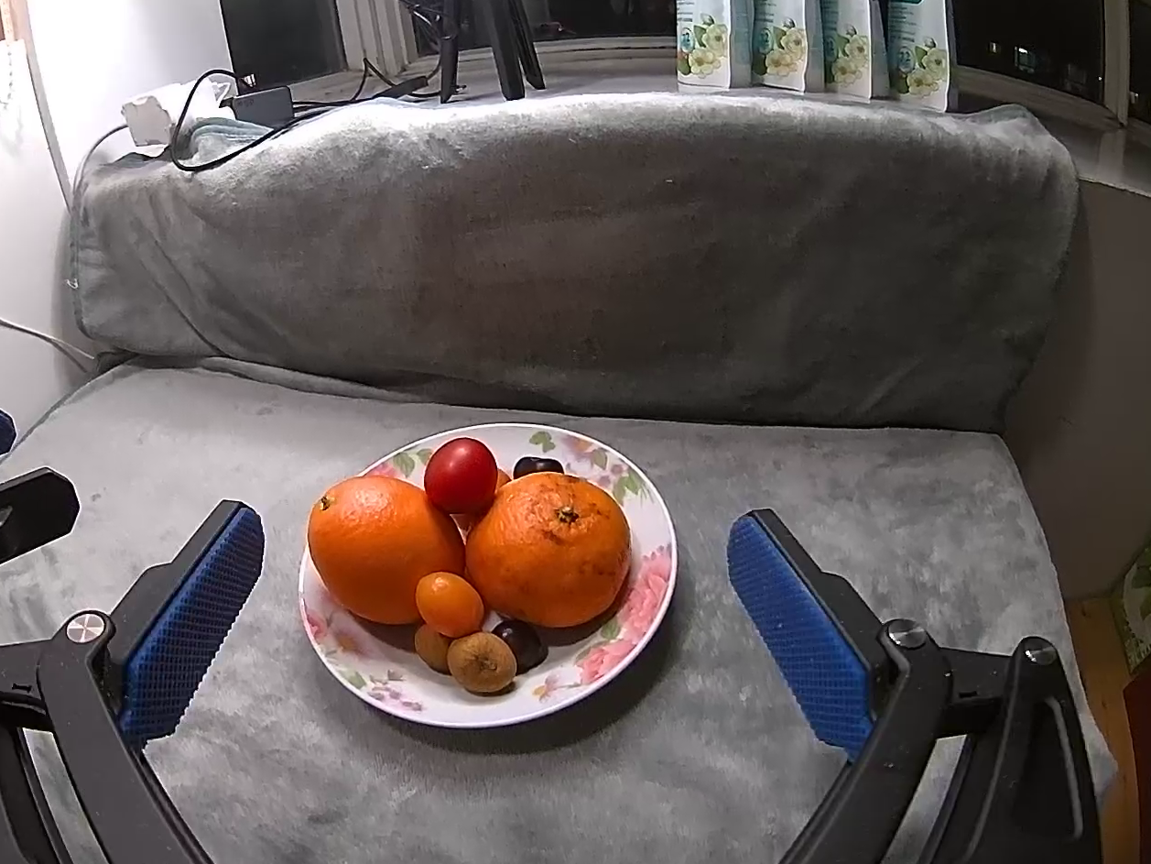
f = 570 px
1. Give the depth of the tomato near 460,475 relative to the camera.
approx. 23.5 centimeters
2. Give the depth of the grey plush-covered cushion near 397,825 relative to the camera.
approx. 16.0 centimeters
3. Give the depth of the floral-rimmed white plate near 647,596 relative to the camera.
approx. 22.1 centimeters
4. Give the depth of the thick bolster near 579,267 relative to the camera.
approx. 32.3 centimeters
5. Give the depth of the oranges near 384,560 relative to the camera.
approx. 21.6 centimeters
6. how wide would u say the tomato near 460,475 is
approx. 3.5 centimeters
